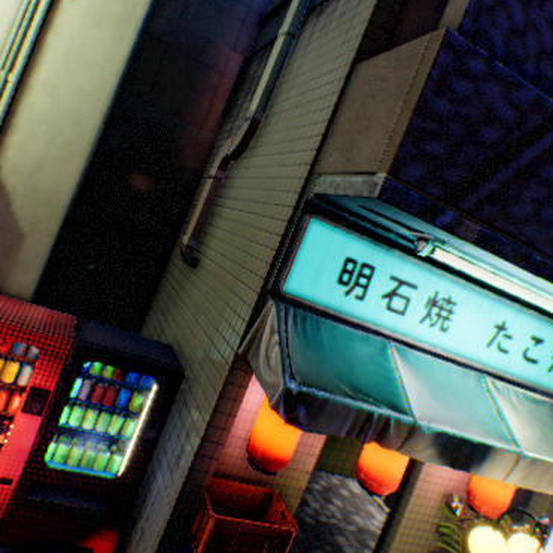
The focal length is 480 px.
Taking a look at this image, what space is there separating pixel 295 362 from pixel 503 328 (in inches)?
103

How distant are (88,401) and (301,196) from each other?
298 centimetres

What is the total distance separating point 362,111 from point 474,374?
9.96 ft

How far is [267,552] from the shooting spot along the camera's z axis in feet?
15.4

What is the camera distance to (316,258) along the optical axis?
4.23 metres

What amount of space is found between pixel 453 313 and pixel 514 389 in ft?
4.13

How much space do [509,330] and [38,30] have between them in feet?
19.0

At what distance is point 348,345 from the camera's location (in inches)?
174

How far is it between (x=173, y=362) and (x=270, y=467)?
147cm

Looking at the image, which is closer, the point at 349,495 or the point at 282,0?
the point at 282,0

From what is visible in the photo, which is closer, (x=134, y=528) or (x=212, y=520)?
(x=212, y=520)

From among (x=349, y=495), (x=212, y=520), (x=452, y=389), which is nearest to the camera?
(x=212, y=520)

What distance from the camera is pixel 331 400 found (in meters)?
3.72

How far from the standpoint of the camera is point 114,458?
16.6 feet

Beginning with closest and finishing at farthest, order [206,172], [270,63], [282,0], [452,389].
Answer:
[452,389] < [270,63] < [282,0] < [206,172]

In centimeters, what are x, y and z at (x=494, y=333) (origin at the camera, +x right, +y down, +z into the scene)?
(228, 58, 515)

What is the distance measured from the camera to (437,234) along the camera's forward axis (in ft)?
12.1

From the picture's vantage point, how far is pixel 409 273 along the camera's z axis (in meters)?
4.62

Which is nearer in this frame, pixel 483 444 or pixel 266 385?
pixel 266 385

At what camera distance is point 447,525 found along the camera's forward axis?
20.9ft

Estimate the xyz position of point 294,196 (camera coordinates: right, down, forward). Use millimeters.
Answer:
(158, -739, 4290)

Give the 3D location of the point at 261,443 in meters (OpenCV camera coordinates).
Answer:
(-0.15, 1.54, 4.56)

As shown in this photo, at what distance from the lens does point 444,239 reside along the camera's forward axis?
3765mm
